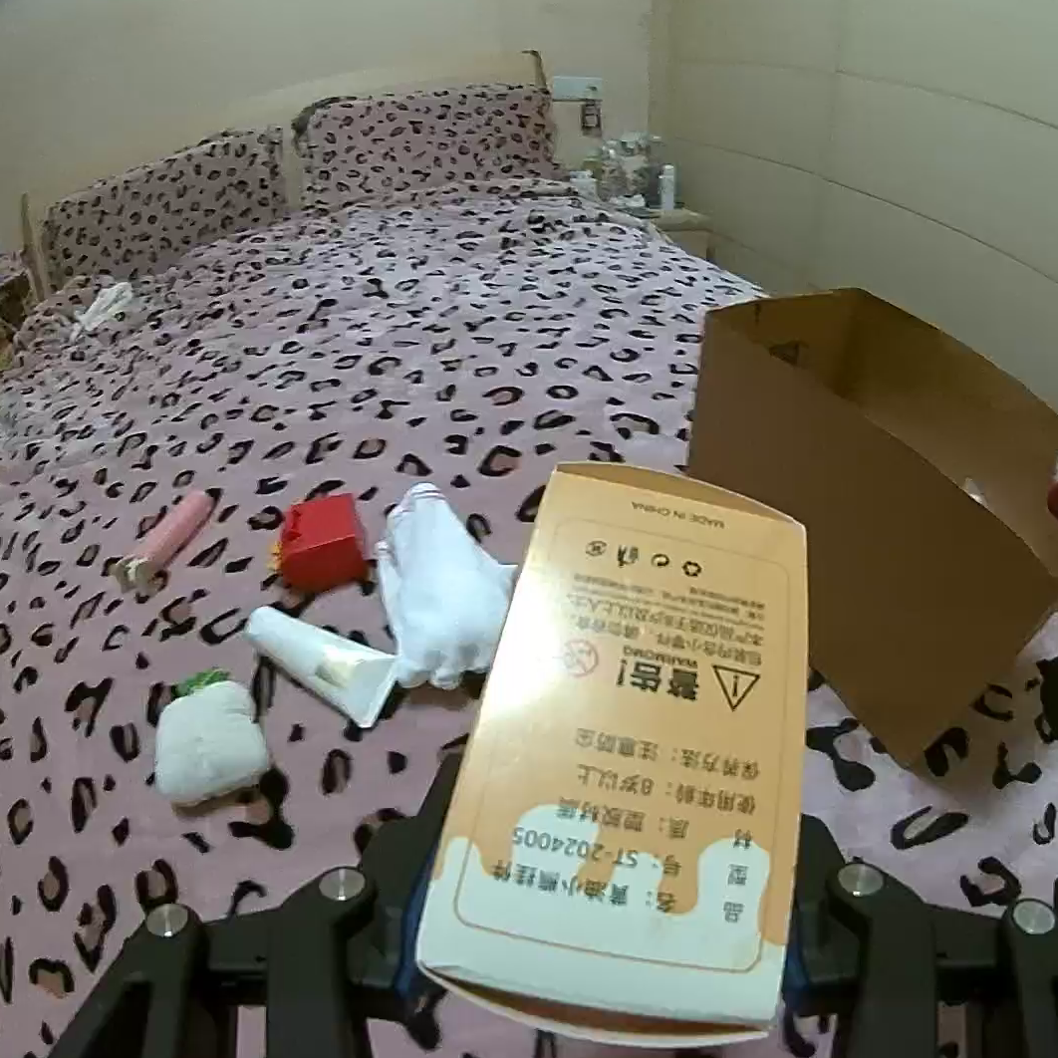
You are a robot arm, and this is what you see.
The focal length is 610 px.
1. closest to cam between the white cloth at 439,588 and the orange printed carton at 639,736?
orange printed carton
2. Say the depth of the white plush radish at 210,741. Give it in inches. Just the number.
11.0
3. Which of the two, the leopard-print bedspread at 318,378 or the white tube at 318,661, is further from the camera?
leopard-print bedspread
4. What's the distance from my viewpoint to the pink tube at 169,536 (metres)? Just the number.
0.401
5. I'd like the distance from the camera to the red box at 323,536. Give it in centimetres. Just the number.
36.2
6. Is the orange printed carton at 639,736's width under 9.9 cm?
yes
